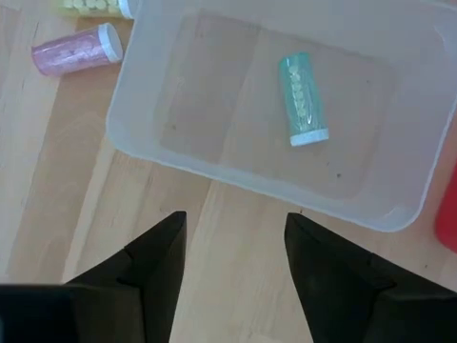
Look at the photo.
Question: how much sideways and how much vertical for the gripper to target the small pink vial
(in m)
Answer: Left: 0.108 m and up: 0.065 m.

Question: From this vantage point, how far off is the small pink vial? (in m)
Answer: 0.228 m.

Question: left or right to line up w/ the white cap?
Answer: Right.

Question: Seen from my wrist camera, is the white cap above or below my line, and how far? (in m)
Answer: Up: 0.008 m.

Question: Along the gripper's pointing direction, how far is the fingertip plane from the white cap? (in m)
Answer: 0.108 m.

